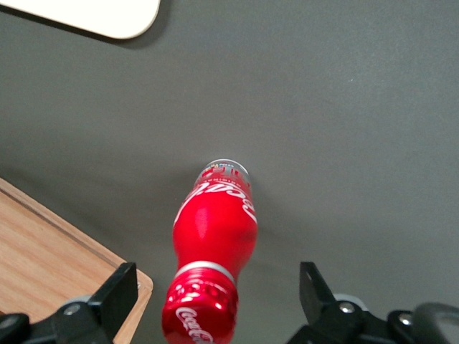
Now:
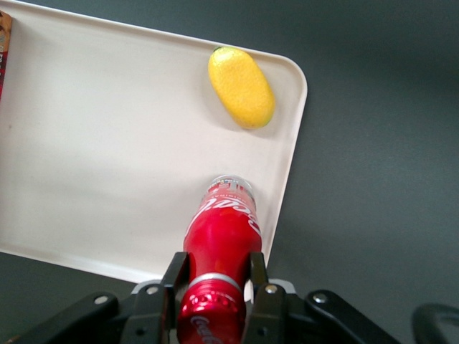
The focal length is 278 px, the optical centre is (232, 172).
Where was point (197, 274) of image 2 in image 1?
moved
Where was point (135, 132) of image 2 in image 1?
out of view
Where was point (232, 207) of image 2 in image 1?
moved
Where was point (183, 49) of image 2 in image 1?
out of view
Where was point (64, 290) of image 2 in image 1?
out of view
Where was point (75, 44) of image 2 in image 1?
out of view
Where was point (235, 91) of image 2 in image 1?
out of view
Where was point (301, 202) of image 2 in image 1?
out of view
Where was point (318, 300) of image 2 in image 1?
on the gripper
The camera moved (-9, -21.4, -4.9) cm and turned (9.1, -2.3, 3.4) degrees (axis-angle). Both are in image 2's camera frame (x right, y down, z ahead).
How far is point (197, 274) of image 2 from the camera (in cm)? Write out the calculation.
Match in image 1: it moved, so can't triangulate
Estimated depth: about 13.4 cm
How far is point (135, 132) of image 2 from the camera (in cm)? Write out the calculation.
Match in image 1: out of view, so can't triangulate
Estimated depth: about 30.2 cm
